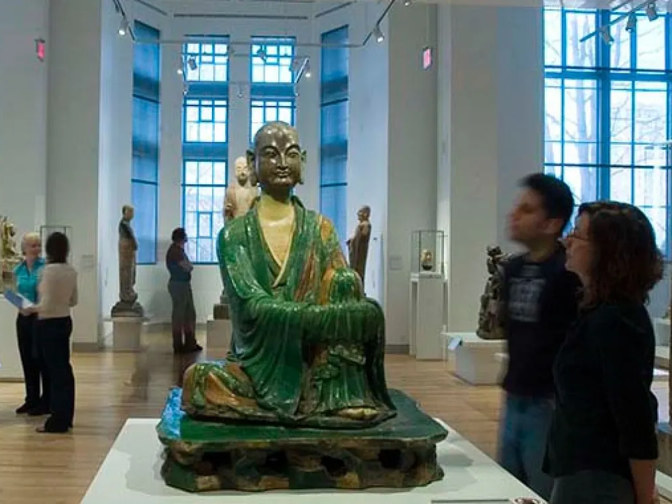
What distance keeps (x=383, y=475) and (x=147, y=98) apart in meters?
12.9

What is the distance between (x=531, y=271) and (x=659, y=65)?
1305 centimetres

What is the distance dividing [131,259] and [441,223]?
4510 millimetres

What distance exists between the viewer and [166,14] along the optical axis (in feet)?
51.1

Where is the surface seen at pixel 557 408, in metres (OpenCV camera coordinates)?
(0.62, 0.44, 2.32)

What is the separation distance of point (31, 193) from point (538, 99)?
25.6ft

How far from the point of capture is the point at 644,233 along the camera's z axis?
2.12 meters

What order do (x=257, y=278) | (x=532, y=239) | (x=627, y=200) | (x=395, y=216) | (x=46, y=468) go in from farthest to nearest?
(x=627, y=200)
(x=395, y=216)
(x=46, y=468)
(x=257, y=278)
(x=532, y=239)

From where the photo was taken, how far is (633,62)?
1463 cm

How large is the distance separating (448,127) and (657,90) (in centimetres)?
575

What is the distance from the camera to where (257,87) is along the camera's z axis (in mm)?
16163

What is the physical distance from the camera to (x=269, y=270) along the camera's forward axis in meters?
3.95

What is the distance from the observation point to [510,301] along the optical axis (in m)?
3.22

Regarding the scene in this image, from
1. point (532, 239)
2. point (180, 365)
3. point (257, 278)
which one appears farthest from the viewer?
point (180, 365)

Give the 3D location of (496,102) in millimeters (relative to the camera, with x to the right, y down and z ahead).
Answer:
(2093, -1955, 10795)

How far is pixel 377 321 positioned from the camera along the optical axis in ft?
11.8

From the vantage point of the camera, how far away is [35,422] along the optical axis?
6.80 m

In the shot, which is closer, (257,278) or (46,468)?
(257,278)

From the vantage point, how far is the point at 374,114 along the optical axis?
1278cm

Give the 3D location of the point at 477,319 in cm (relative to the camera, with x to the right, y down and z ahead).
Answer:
(182, 87, 1063)

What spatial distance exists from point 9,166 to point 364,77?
5.69m

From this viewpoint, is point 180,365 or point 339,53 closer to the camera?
point 180,365

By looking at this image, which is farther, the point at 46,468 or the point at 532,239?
the point at 46,468
